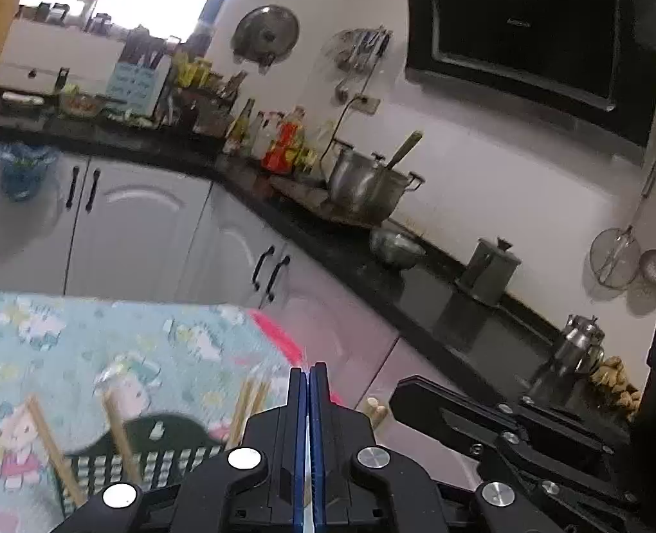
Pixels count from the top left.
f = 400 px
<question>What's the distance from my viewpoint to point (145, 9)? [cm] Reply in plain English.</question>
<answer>The depth of point (145, 9) is 128.4 cm.</answer>
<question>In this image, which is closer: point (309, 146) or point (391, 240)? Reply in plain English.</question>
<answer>Looking at point (309, 146) and point (391, 240), what sits nearer the lens is point (391, 240).</answer>
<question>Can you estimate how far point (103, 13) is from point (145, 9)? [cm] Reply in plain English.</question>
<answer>The vector from point (145, 9) to point (103, 13) has a length of 19.0 cm.</answer>
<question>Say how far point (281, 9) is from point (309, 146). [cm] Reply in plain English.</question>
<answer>A straight line from point (281, 9) to point (309, 146) would be 67.0 cm long.</answer>
